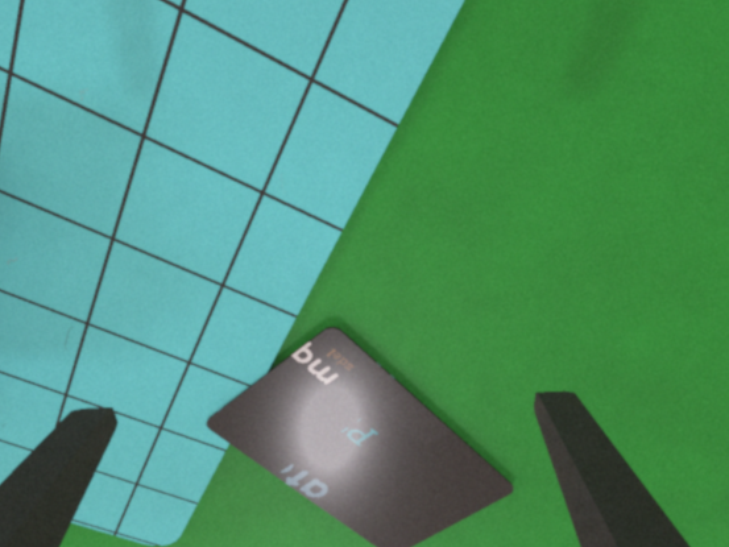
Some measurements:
Looking at this photo, what's the depth of the card near (359, 444)?
[1] 30.0 centimetres [2] 55.9 centimetres [3] 16.1 centimetres [4] 103.9 centimetres

3

How far back from the lens is the spot at (261, 268)?
[1] 9.5 centimetres [2] 13.4 centimetres

2

How far is the spot at (368, 380) from where the picture was taken?
[1] 14.9 centimetres [2] 67.3 centimetres [3] 40.7 centimetres [4] 24.7 centimetres

1

